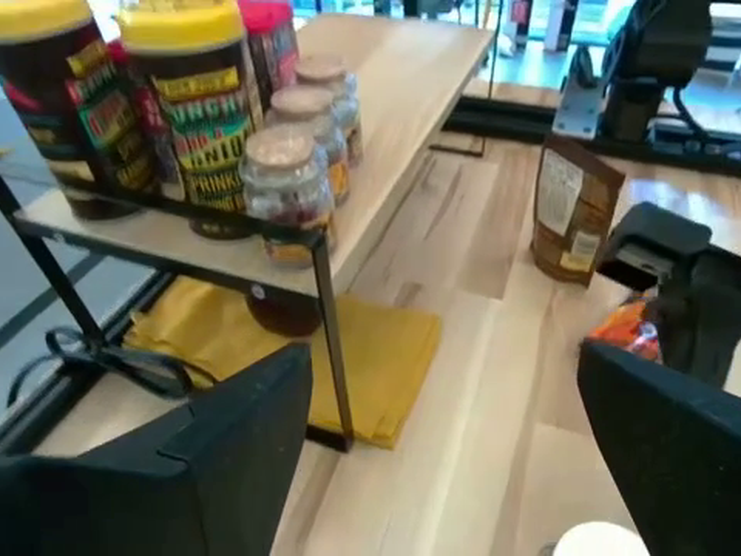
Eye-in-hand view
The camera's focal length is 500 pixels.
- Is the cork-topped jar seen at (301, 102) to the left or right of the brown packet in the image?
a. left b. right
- a
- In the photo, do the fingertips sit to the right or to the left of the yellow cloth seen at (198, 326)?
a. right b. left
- a
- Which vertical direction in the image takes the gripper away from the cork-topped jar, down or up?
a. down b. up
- a
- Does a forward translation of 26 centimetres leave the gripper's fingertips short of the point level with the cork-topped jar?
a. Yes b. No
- b
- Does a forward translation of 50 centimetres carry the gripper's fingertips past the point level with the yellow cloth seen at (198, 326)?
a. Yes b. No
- a
